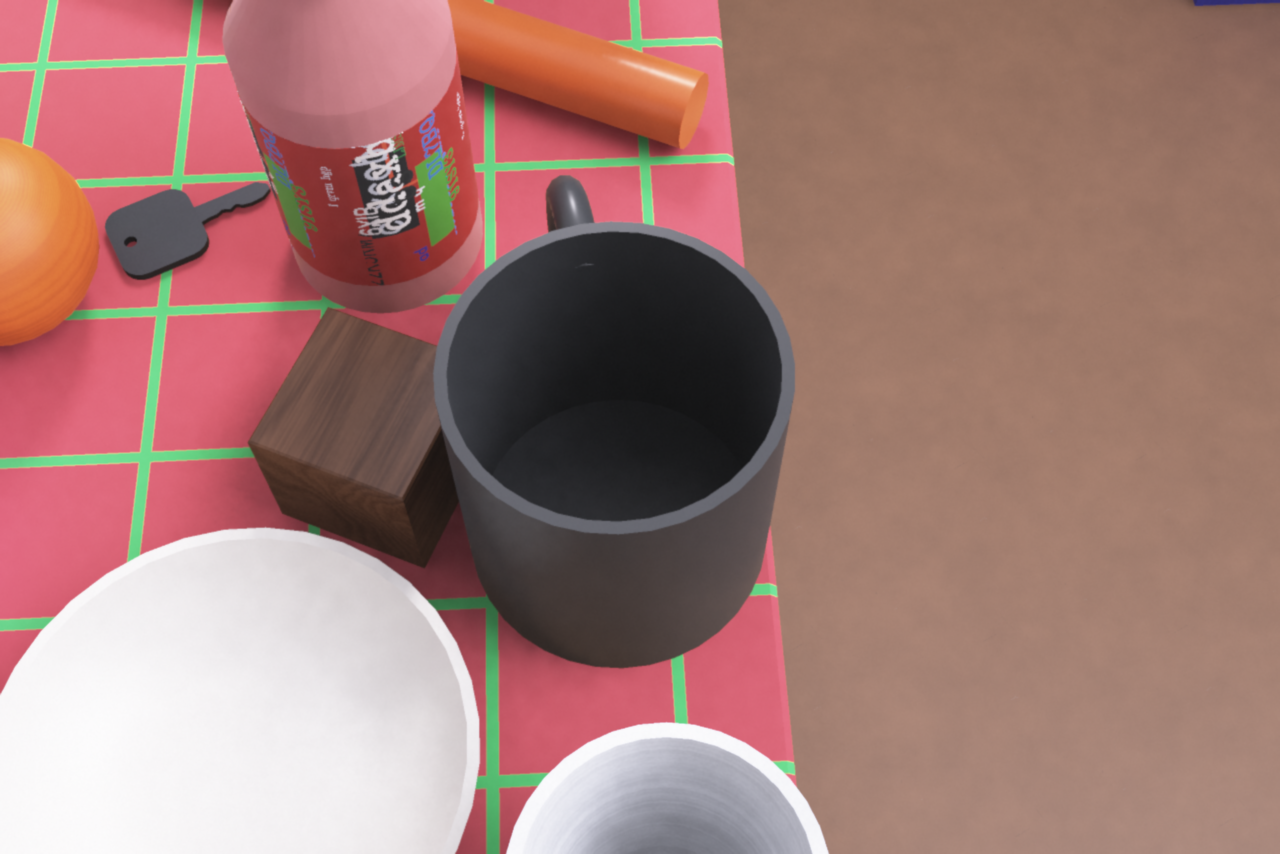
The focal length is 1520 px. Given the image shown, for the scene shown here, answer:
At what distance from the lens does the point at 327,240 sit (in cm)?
42.6

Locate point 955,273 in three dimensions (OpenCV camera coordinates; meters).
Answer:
(0.332, -0.161, 1.593)

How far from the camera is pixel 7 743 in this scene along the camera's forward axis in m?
0.37

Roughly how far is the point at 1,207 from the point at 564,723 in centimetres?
20.6

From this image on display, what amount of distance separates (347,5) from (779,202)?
129.9 cm

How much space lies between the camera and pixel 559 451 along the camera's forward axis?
0.43 metres

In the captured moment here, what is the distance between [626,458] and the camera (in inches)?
16.87

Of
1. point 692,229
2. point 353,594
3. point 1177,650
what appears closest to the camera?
point 353,594

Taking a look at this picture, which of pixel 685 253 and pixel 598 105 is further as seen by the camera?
pixel 598 105

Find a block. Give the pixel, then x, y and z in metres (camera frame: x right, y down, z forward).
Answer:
(360, 439), at (-0.071, 0.003, 0.386)

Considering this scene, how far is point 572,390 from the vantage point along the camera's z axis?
42.8 cm

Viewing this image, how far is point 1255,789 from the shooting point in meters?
1.33

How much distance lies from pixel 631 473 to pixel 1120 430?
118.0 centimetres

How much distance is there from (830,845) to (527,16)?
38.81 inches

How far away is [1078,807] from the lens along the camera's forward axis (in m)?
1.33

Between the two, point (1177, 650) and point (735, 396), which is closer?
point (735, 396)

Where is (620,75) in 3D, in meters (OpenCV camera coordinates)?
(-0.006, -0.109, 0.468)

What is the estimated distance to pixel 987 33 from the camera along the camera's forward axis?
175.0 centimetres
